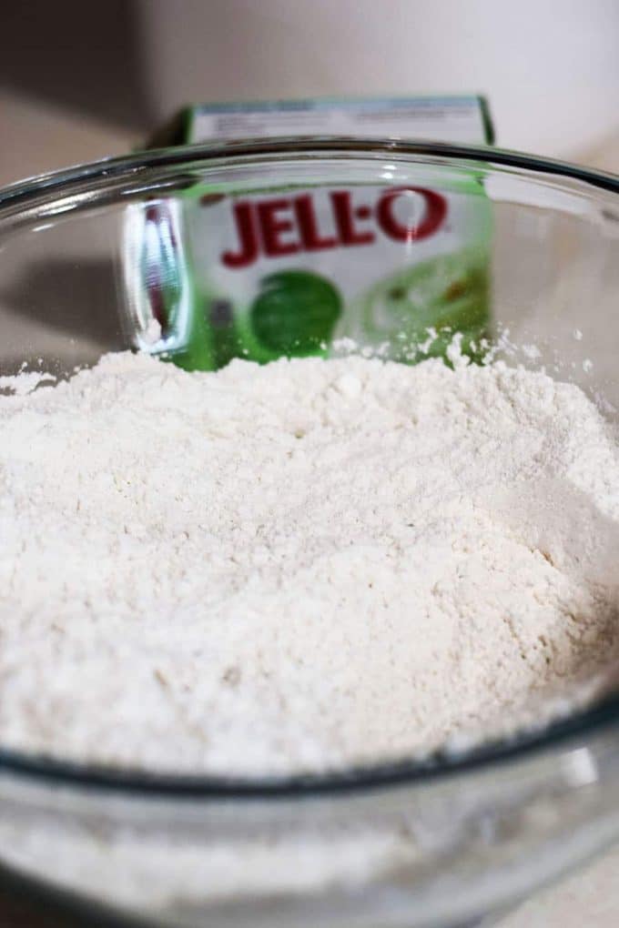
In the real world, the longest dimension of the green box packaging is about 3.7 in.
